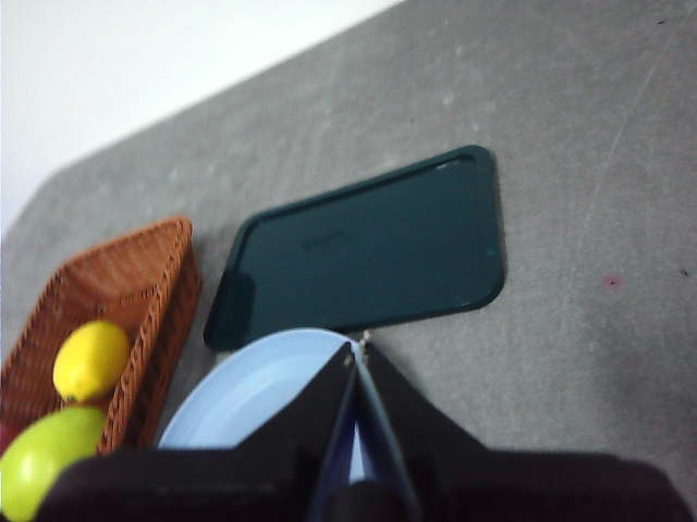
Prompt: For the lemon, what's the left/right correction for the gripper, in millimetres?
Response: left 222

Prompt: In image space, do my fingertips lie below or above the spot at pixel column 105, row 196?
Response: below

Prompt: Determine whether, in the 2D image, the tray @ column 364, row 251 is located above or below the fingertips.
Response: above

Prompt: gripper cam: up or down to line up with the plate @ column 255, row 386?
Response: down

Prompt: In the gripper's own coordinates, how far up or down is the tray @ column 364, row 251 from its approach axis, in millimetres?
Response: down 70

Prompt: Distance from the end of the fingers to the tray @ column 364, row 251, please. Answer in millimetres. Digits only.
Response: 288

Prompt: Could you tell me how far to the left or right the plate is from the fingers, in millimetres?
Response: left 78

